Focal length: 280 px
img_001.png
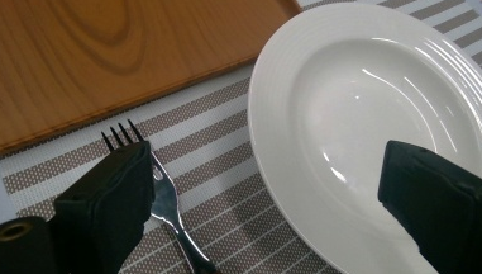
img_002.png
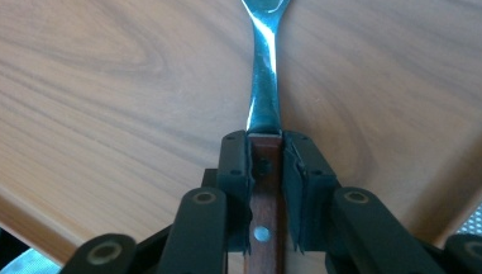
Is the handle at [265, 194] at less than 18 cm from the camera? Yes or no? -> yes
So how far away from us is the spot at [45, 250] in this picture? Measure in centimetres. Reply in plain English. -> Roughly 15.0 cm.
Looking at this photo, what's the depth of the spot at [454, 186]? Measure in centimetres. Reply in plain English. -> About 9.8 cm from the camera.
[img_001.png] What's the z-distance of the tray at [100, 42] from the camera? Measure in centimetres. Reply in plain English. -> The camera is 19.9 cm from the tray at [100, 42].
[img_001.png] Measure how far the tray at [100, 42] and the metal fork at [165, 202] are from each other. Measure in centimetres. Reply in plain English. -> Best guess: 12.5 cm.
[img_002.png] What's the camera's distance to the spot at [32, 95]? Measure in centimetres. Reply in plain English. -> Depth: 14.2 cm.
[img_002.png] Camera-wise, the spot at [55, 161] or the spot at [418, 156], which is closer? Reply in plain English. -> The spot at [418, 156] is in front.
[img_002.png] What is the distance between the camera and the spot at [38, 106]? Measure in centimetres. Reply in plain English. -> Roughly 14.3 cm from the viewpoint.
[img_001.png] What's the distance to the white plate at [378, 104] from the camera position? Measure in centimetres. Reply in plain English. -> Approximately 22.5 cm.
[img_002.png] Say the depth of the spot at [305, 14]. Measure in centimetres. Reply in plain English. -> About 9.9 cm from the camera.
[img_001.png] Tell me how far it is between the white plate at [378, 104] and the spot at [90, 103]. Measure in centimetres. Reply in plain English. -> The distance is about 21.8 cm.
